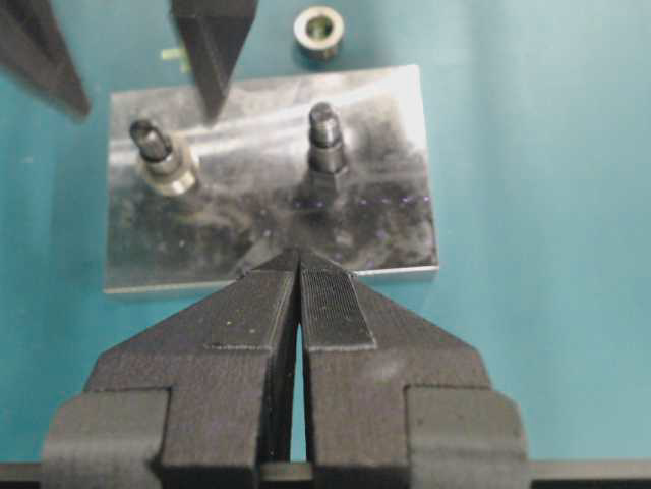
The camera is 298 mm above the work surface.
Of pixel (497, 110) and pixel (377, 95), pixel (377, 95) is higher.
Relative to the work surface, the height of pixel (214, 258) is 22 mm.
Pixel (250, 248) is 22 mm above the work surface.
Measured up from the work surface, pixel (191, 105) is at 22 mm.
